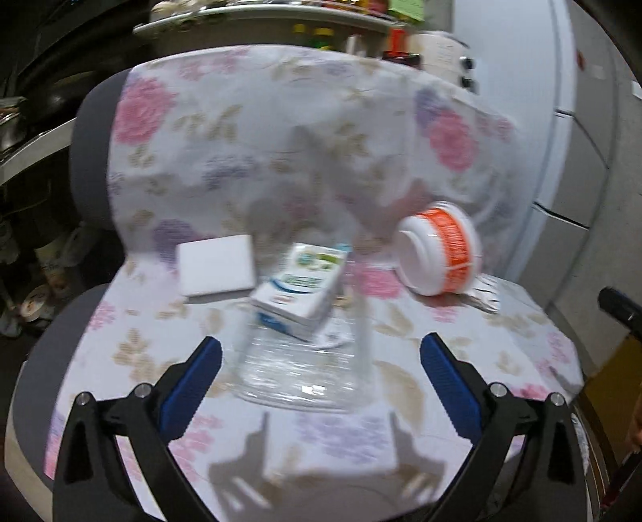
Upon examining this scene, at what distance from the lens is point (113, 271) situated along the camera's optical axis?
1.074 ft

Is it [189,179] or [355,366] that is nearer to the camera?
[355,366]

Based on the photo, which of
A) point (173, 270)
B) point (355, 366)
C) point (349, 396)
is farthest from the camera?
point (173, 270)

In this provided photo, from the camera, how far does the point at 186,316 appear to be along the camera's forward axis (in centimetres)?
27.6

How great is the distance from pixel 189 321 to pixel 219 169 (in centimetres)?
19.5

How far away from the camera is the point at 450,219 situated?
0.296 meters

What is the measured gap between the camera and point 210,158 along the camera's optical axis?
0.273 m

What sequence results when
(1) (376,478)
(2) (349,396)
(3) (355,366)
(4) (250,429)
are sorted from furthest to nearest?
1. (3) (355,366)
2. (2) (349,396)
3. (4) (250,429)
4. (1) (376,478)

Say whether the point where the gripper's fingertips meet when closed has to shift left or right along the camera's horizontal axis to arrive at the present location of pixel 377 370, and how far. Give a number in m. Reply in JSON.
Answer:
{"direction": "right", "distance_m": 0.057}

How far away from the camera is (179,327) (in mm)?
260

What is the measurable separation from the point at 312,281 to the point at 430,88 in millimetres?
377

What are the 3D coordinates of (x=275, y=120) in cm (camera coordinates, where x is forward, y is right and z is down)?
(26.9, -5.7, -19.1)

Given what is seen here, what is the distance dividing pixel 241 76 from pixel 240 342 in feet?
1.106

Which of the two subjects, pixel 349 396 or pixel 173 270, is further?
pixel 173 270

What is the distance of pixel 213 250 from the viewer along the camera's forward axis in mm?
297

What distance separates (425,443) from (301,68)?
45.1cm

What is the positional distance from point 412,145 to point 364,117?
9.0 centimetres

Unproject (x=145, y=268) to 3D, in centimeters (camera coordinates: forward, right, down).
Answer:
(33.1, -28.5, -0.5)

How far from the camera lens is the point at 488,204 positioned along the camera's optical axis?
1.270 ft

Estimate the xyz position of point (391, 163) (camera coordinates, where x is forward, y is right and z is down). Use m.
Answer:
(0.332, 0.104, -0.159)

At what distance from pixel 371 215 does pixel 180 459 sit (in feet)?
1.290

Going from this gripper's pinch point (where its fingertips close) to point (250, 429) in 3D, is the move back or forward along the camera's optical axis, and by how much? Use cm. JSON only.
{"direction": "forward", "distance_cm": 3.7}

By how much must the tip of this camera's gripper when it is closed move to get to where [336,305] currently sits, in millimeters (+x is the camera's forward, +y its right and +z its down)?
(163, 20, 7)

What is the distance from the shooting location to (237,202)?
0.309m

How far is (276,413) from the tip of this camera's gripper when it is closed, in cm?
10.7

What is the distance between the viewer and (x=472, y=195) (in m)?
0.377
